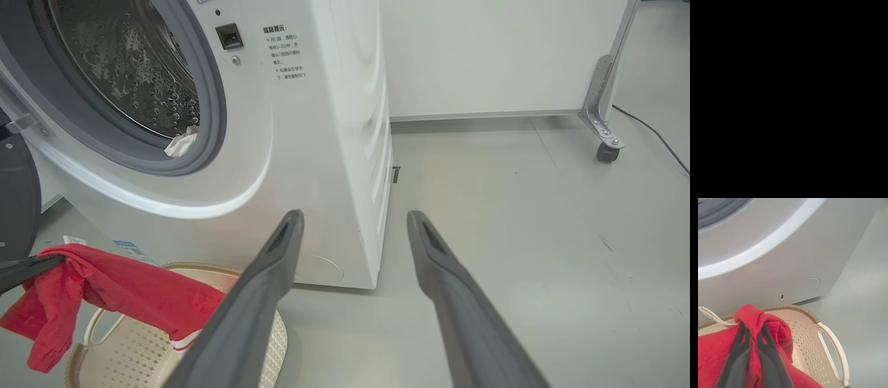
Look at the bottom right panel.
> Give me the depth of pixel (823, 235).
10.9 inches
> What is the true 3D distance from pixel (725, 228) to pixel (735, 222)?
0.6 inches
> Which has more distance from the camera: pixel (765, 198) or pixel (754, 258)?
pixel (754, 258)
> If you stretched a string from pixel (754, 258) straight to pixel (798, 301), how long would it be?
10.1 inches
> distance from camera to pixel (798, 301)?
18.9 inches
> What's the z-distance of pixel (743, 277) from the camera?
10.6 inches
> If I drew a straight line from pixel (743, 277) to pixel (765, 198), how long would it be?
4.9 inches
